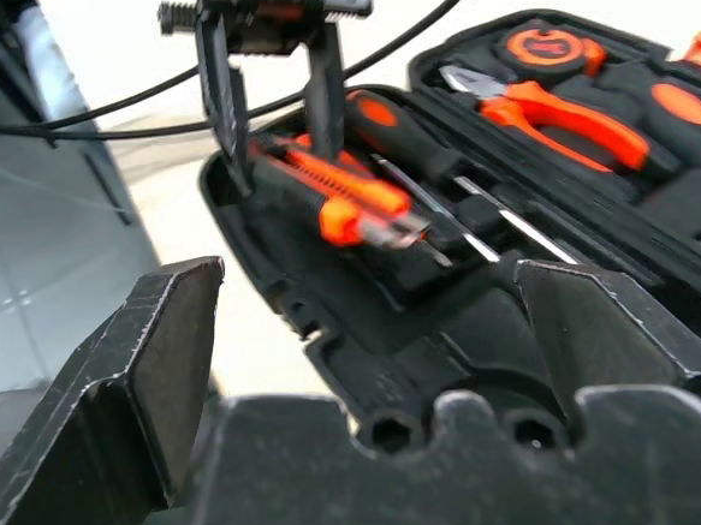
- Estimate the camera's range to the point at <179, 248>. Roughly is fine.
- Roughly 26cm.
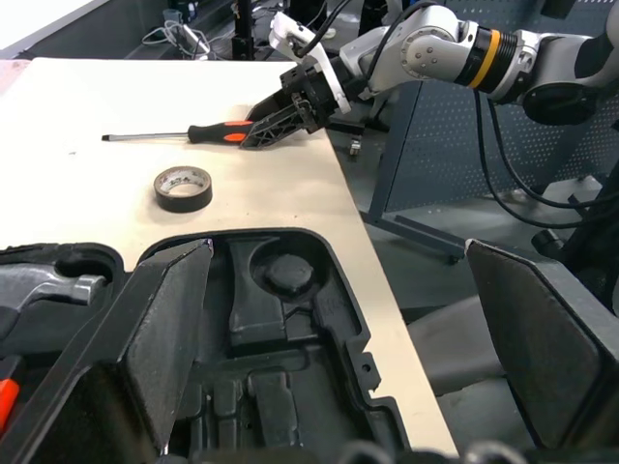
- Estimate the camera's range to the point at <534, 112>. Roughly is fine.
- Roughly 37cm.
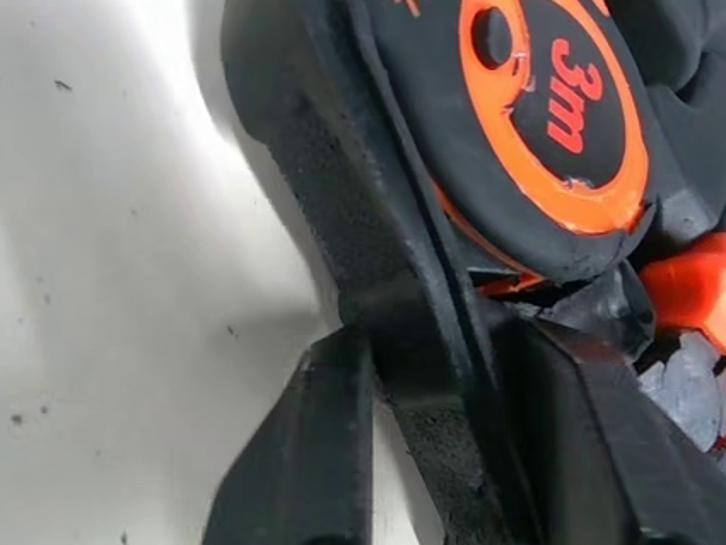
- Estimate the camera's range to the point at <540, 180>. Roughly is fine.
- Roughly 10cm.
